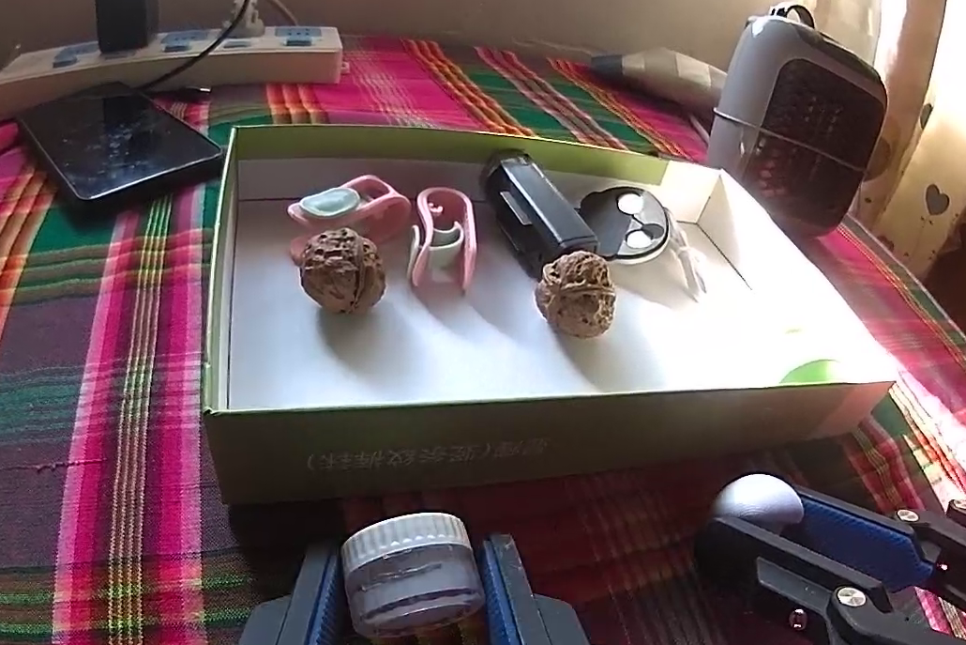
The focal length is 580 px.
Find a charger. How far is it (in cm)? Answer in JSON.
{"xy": [125, 7], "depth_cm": 28.3}
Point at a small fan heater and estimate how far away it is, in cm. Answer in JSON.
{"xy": [800, 129], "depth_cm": 25.1}
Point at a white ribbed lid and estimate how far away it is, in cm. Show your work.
Location: (406, 532)
Edges: (341, 551), (464, 527)
Span in pixels = √((464 - 341)² + (551 - 527)²) = 125 px
Real span ≈ 2.5 cm
Depth = focal length · real span / span in pixels = 580 · 2.5 / 125 = 11.6 cm
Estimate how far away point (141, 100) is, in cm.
27.8
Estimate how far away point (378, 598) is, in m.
0.104
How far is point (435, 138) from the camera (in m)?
0.220
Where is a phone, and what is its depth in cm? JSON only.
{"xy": [119, 138], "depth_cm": 24.6}
